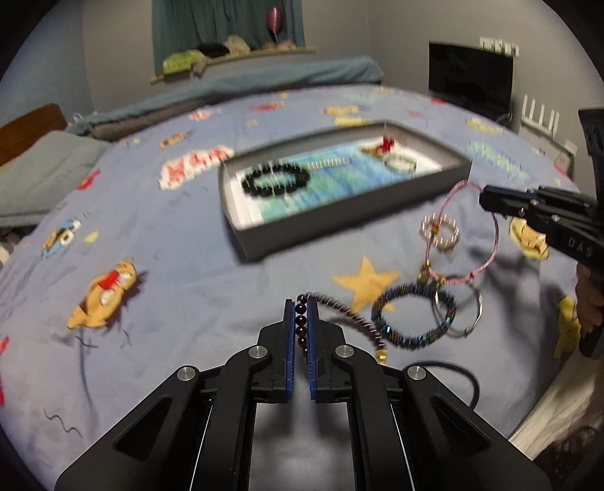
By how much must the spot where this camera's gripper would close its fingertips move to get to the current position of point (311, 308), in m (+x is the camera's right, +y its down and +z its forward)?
(0.005, -0.006, -0.021)

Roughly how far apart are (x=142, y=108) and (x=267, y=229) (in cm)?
119.3

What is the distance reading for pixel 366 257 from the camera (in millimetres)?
182

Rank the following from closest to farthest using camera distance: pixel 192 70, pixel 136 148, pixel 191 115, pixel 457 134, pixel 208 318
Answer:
pixel 208 318
pixel 457 134
pixel 136 148
pixel 191 115
pixel 192 70

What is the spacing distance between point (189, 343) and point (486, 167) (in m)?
0.470

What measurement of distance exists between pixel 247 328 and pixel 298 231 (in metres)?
0.087

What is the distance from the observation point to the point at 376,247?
188 millimetres

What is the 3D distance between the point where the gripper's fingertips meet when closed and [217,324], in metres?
0.063

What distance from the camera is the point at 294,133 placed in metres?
0.433

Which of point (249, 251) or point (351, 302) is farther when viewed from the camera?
point (249, 251)

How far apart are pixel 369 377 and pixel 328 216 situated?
14.7 cm

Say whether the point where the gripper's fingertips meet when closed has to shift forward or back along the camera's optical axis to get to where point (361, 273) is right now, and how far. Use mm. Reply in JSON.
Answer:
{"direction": "forward", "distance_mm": 43}

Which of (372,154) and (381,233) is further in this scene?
(372,154)

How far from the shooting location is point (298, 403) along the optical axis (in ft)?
0.386

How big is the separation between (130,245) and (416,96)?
3.737ft

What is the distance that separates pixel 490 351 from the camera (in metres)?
0.118

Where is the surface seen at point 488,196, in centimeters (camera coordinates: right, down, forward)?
(14.6, -4.2, 13.5)

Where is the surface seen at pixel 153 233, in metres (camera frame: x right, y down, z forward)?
(-0.181, -0.020, 0.242)

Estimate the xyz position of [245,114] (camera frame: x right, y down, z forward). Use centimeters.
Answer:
(-18.3, -43.8, 65.0)

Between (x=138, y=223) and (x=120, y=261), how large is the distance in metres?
0.072

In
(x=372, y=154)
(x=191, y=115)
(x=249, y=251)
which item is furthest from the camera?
(x=191, y=115)

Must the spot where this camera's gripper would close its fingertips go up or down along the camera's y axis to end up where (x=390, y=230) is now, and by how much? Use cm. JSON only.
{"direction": "up", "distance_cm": 5.2}

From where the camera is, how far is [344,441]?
100 mm

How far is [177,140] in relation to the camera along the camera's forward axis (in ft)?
1.794

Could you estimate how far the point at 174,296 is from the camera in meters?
0.165

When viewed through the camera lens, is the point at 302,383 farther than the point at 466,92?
No

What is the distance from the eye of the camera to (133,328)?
14.2cm
